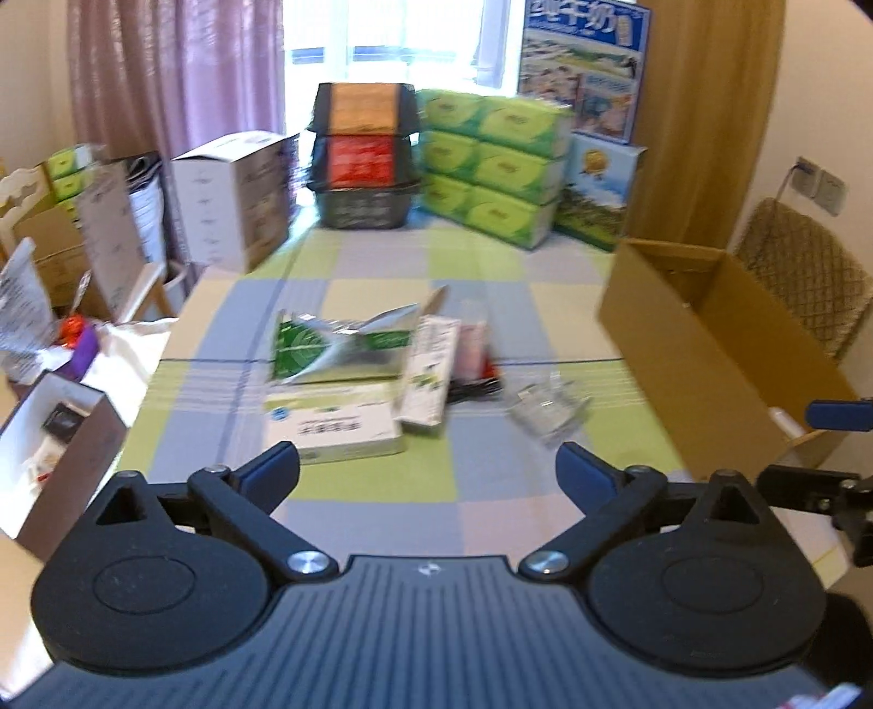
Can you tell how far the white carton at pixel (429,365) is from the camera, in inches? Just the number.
15.7
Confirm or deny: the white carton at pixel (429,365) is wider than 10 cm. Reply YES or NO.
NO
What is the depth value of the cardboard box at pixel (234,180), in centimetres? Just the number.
46.5
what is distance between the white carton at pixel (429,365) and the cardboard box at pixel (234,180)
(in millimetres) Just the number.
357
